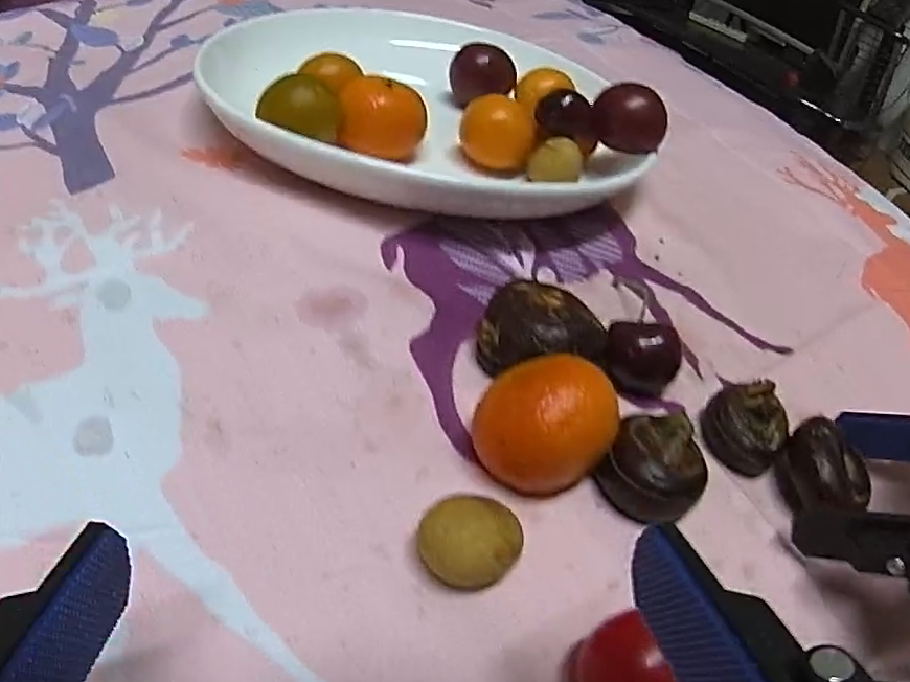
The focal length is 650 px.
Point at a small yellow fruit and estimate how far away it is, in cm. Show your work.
Location: (470, 541)
Opposite edges: (457, 590), (480, 496)
Span in the image = √((480 - 457)² + (590 - 496)²) = 97 px
True span ≈ 2.4 cm
Distance = focal length × true span / span in the image = 650 × 2.4 / 97 = 16.1 cm
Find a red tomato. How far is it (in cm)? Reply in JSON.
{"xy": [624, 672], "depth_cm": 12.6}
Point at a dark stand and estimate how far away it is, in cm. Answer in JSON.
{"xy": [732, 53], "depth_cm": 101.2}
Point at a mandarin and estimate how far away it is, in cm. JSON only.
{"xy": [546, 423], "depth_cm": 16.7}
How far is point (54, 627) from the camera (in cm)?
8.1
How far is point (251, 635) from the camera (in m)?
0.145
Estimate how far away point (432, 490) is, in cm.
18.3
